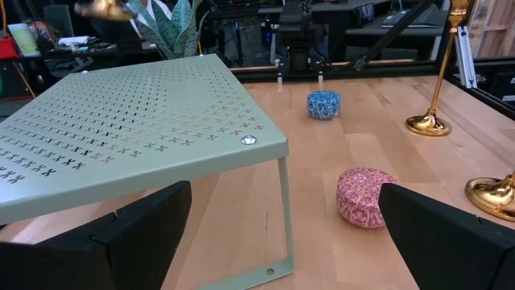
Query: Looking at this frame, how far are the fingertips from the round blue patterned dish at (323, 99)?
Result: About 40.8 centimetres.
